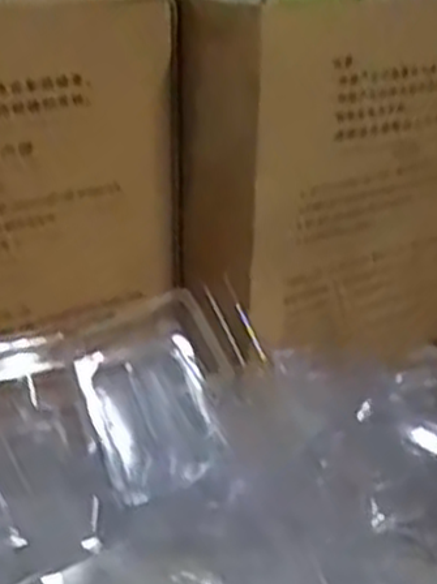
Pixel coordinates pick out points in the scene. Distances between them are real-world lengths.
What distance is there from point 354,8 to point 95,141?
0.592ft

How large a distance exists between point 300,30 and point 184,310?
198 millimetres

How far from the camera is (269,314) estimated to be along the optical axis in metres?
0.663

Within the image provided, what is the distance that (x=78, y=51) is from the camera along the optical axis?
60.3 centimetres

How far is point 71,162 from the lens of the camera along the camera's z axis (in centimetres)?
60.1

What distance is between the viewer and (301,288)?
26.72 inches

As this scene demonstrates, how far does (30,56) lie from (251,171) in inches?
5.96

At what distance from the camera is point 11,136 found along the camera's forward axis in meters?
0.571

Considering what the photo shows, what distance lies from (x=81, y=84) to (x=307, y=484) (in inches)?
10.73

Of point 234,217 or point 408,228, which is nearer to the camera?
point 234,217

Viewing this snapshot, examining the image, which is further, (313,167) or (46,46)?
(313,167)

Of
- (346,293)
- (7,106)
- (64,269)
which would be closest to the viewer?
(7,106)

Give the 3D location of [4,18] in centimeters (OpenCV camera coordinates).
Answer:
(-12.0, -15.3, 57.0)

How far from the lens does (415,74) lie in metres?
0.690

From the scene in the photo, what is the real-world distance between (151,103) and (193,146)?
0.042 m

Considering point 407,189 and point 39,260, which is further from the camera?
point 407,189

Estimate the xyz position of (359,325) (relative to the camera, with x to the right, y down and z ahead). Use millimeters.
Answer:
(105, 25, 737)

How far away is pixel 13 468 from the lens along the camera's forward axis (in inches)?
22.78

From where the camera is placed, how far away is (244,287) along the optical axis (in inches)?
25.59

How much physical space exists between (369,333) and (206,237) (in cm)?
16.2

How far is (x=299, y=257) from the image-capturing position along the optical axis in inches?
26.28

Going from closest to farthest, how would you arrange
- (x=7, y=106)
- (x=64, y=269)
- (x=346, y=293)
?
(x=7, y=106), (x=64, y=269), (x=346, y=293)

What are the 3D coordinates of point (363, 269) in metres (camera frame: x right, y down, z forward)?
(0.106, -0.016, 0.722)
